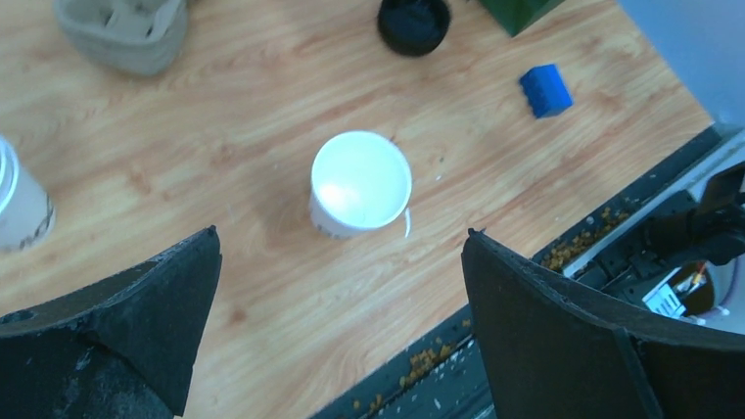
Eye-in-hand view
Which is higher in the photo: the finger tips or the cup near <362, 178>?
The cup near <362, 178>.
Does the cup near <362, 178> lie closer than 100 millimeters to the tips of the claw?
No.
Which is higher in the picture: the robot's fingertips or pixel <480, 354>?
The robot's fingertips.
